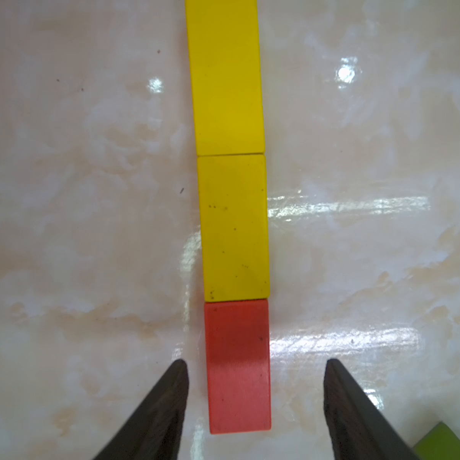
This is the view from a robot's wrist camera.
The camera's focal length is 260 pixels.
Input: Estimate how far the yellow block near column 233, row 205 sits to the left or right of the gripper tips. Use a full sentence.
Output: The side offset from the fingertips to the yellow block near column 233, row 205 works out to 11 millimeters to the left.
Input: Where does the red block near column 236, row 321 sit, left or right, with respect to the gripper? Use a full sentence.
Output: To grasp the red block near column 236, row 321, the jaws have to slide left.
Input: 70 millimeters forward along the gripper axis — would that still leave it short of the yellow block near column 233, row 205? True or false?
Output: false
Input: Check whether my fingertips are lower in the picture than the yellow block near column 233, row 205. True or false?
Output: True.
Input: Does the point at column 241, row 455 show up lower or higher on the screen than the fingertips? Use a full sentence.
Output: In the image, the point at column 241, row 455 appears lower than the fingertips.
